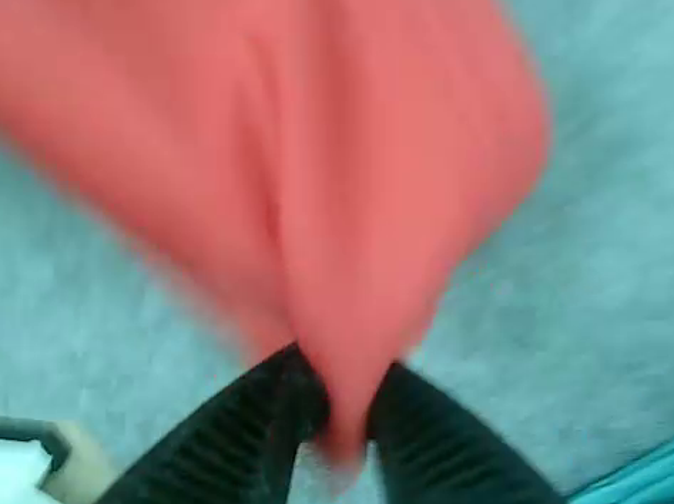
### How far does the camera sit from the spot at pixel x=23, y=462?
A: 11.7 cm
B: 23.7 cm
B

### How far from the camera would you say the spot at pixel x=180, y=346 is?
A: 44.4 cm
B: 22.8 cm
B

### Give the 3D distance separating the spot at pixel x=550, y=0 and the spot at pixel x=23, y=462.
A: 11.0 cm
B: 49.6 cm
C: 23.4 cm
C

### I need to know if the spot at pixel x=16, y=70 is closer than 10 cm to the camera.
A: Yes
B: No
B

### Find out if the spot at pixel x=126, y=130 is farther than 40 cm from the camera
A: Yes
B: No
B

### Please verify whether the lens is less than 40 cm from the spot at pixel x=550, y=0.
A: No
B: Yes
B

